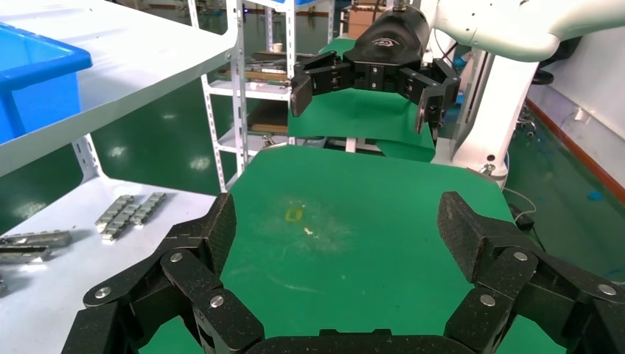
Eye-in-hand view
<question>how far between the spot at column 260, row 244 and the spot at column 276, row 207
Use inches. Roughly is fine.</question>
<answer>4 in</answer>
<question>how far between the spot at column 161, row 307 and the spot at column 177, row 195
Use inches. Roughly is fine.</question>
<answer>31 in</answer>
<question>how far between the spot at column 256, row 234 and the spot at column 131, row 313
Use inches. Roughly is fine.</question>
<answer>19 in</answer>
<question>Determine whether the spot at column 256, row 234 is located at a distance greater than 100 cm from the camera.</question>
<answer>no</answer>
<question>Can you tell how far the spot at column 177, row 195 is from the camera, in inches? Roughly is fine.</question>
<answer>33 in</answer>
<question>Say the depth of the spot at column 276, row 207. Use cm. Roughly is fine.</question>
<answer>63 cm</answer>
